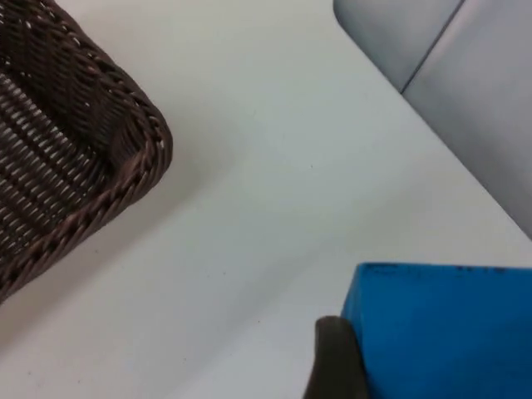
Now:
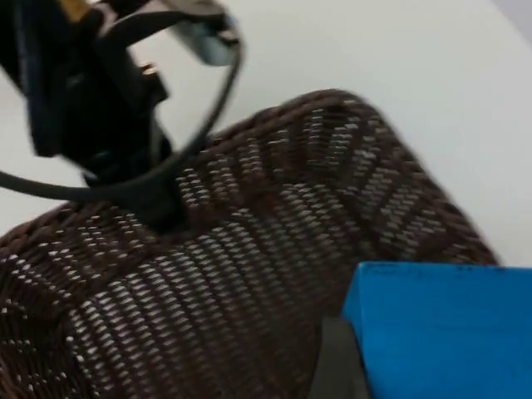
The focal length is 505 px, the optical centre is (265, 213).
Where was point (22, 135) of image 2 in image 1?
out of view
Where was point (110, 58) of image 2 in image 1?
moved
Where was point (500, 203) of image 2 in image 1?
[226, 85]
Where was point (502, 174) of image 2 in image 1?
[226, 55]
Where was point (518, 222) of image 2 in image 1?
[244, 101]
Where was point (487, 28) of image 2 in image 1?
out of view
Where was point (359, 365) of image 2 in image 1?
on the gripper
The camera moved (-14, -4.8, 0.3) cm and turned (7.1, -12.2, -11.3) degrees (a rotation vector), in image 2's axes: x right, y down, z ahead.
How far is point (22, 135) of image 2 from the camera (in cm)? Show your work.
Same point in image 1: out of view, so can't triangulate
Depth by eye ≈ 51.8 cm
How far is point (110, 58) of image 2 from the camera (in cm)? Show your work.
Same point in image 1: it moved, so can't triangulate
Depth by eye ≈ 24.0 cm
